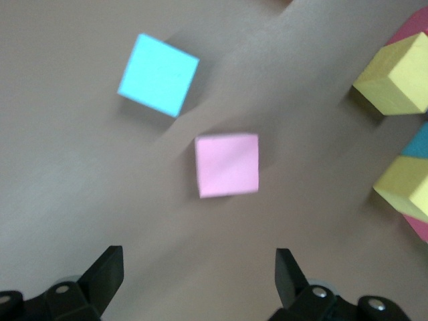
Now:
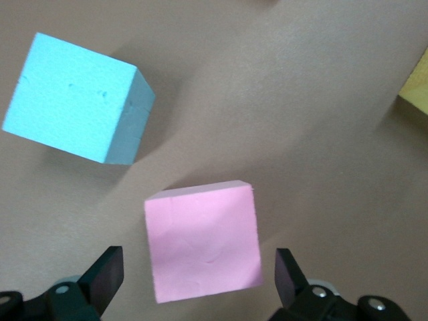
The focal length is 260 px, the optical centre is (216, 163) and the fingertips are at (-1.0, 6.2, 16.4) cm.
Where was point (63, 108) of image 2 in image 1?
[154, 82]
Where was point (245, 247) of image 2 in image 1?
[250, 170]
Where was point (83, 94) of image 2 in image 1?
[167, 74]
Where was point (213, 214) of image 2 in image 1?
[235, 150]
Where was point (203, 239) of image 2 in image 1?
[229, 164]
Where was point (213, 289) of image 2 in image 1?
[231, 191]
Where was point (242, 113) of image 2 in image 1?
[251, 89]
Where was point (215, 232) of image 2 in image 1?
[236, 160]
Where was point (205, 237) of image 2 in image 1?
[230, 163]
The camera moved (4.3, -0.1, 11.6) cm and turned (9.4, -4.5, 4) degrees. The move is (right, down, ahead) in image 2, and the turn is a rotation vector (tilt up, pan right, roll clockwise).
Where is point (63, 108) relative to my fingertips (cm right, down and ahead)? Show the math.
Match in image 1: (154, 82)
Lens distortion: small
Corrected for the turn = (154, 82) rotated by (-9.4, 4.5, -4) degrees = (173, 131)
Parallax in x = 173 - 63 = 110 px
Pixels from centre = 173 - 216 = -43 px
Depth = (focal length * move right - pixels from centre * move ahead) / parallax = (260 * 4.3 - (-43) * 11.6) / 110 = (1118 - (-498.8)) / 110 = 1616.8 / 110 = 14.7 cm
Right of the camera = (x - centre x) * depth / focal length = (63 - 216) * 14.7 / 260 = -8.7 cm
Down from the camera = (y - centre y) * depth / focal length = (108 - 163) * 14.7 / 260 = -3.1 cm
Offset = (right, down, depth) - fingertips = (-8.7, -3.1, 14.7) - (-1.0, 6.2, 16.4) = (-7.7, -9.3, -1.7) cm
If I closed now, would that point be between the fingertips? no
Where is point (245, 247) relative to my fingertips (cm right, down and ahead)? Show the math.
Match in image 1: (250, 170)
Lens distortion: small
Corrected for the turn = (250, 170) rotated by (-9.4, 4.5, -4) degrees = (274, 210)
Parallax in y = 210 - 247 = -37 px
Pixels from centre = 210 - 163 = 47 px
Depth = (focal length * move down - pixels from centre * move ahead) / parallax = (260 * (-0.1) - 47 * 11.6) / (-37) = (-26 - 545.2) / (-37) = -571.2 / (-37) = 15.4 cm
Right of the camera = (x - centre x) * depth / focal length = (245 - 216) * 15.4 / 260 = 1.7 cm
Down from the camera = (y - centre y) * depth / focal length = (247 - 163) * 15.4 / 260 = 5.0 cm
Offset = (right, down, depth) - fingertips = (1.7, 5.0, 15.4) - (-1.0, 6.2, 16.4) = (2.7, -1.2, -1.0) cm
If I closed now, would that point be between the fingertips? maybe
